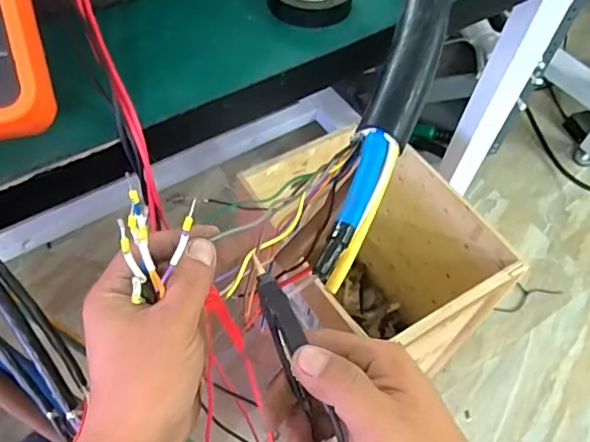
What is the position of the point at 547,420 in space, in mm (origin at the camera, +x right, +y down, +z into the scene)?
(550, 436, 1121)

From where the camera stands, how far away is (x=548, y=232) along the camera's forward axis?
1445 millimetres

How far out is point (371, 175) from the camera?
38.1cm

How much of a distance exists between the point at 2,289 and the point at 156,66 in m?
0.202

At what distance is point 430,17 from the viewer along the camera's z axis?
0.425m

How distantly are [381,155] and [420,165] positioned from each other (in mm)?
526

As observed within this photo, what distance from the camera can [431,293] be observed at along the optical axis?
39.67 inches

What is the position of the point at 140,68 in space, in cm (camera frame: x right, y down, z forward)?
(-11.8, -11.6, 39.7)

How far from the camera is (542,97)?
1.813 m

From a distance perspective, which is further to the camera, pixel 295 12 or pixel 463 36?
pixel 463 36

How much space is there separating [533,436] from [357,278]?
0.496 meters

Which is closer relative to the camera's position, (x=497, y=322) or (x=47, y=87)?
(x=47, y=87)

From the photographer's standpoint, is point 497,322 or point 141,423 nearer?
point 141,423

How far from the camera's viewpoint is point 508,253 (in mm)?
778

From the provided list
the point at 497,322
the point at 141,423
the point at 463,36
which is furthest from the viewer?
the point at 463,36

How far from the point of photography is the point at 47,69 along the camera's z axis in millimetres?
355

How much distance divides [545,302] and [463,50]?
669mm

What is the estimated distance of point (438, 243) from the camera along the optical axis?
921 millimetres

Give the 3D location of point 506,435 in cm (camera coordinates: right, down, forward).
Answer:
(44.8, 45.8, 108.8)

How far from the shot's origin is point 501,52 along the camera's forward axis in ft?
2.681

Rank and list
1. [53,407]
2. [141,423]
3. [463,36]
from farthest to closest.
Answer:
[463,36], [53,407], [141,423]

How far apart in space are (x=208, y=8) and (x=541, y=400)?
1.102 meters

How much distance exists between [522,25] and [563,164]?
97.5cm
